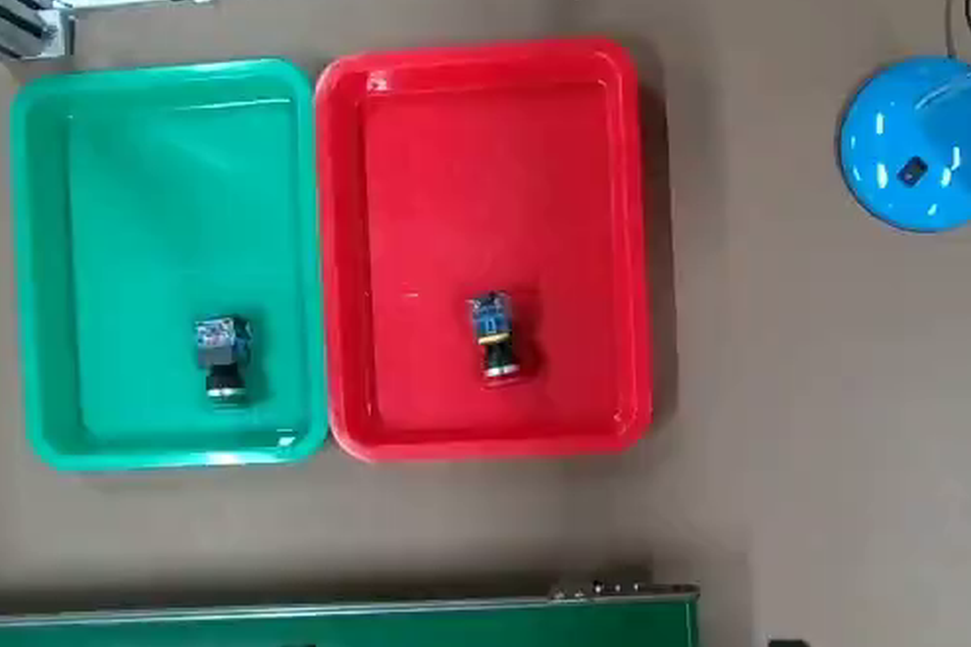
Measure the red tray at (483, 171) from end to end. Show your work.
Actual size ~ 32.6 cm
Edge pixels: (474, 48), (494, 455)
Apparent size = sqrt((494 - 474)**2 + (455 - 48)**2) = 407 px
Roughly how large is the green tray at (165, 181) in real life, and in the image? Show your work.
Actual size ~ 32.9 cm
Edge pixels: (158, 68), (177, 464)
Apparent size = sqrt((177 - 158)**2 + (464 - 68)**2) = 396 px
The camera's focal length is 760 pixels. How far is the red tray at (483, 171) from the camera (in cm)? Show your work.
Distance from the camera = focal length * actual size / apparent size = 760 * 32.6 / 407 = 60.9 cm
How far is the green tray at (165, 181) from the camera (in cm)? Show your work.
Distance from the camera = focal length * actual size / apparent size = 760 * 32.9 / 396 = 63.1 cm
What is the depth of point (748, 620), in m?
0.631
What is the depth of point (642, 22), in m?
0.629
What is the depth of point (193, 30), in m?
0.653
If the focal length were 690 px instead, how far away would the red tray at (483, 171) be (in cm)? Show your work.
Distance from the camera = focal length * actual size / apparent size = 690 * 32.6 / 407 = 55.3 cm
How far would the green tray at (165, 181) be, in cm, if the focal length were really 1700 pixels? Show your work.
Distance from the camera = focal length * actual size / apparent size = 1700 * 32.9 / 396 = 141.2 cm
